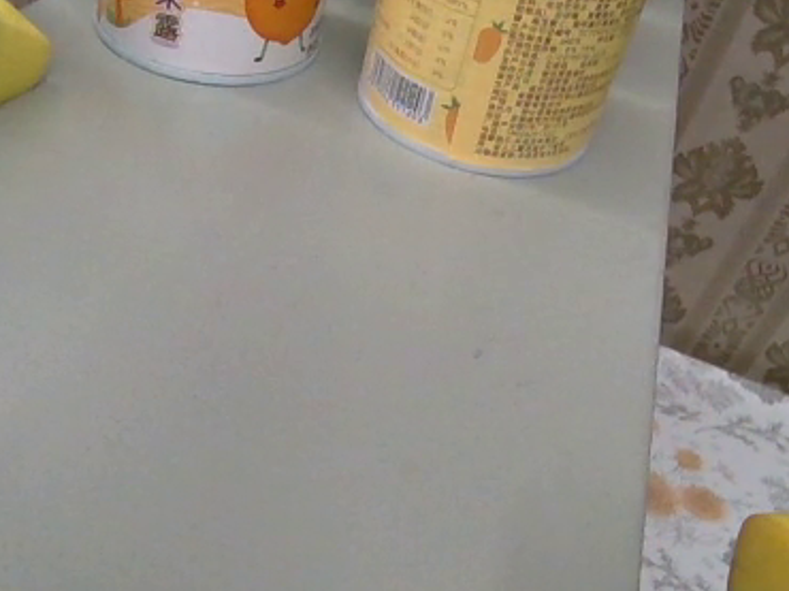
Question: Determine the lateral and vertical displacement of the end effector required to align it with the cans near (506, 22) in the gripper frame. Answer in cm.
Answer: right by 4.9 cm, up by 3.4 cm

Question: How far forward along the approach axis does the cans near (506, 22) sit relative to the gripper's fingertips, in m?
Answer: 0.143 m

